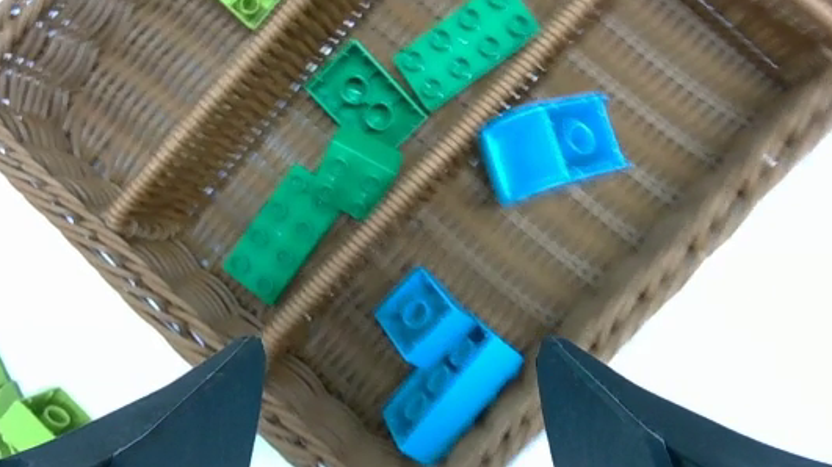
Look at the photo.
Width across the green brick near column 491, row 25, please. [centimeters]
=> approx. 3.1 centimeters
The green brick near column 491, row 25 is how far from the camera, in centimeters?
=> approx. 28.2 centimeters
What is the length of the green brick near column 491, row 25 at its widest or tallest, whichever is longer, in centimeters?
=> approx. 6.3 centimeters
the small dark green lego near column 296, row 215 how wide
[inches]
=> approx. 1.2 inches
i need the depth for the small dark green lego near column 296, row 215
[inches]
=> approx. 11.6 inches
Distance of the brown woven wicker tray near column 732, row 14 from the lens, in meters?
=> approx. 0.265 meters
